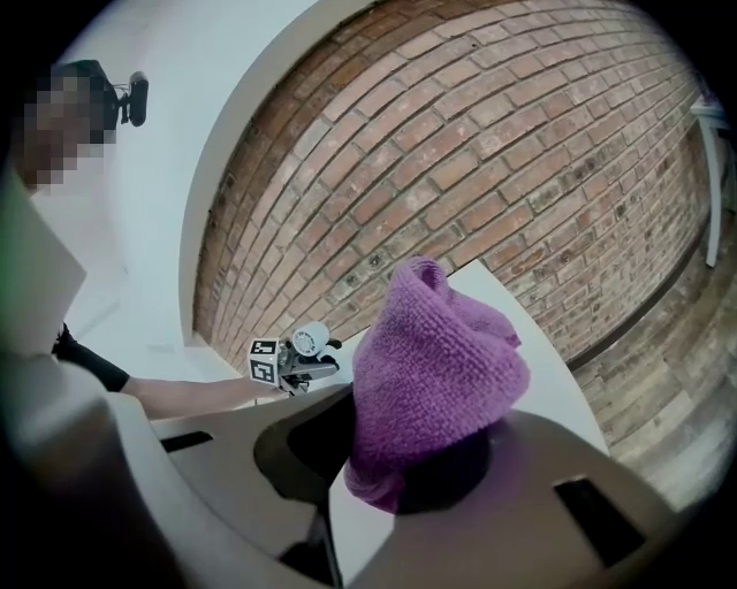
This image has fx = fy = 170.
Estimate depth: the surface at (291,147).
approximately 33.9cm
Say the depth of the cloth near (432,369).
approximately 6.5cm
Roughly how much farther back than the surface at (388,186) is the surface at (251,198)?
approximately 6.6cm
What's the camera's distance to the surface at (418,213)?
approximately 37.4cm
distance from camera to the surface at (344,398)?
approximately 8.2cm
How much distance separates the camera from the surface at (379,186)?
approximately 36.1cm
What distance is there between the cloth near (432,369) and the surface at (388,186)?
approximately 40.8cm
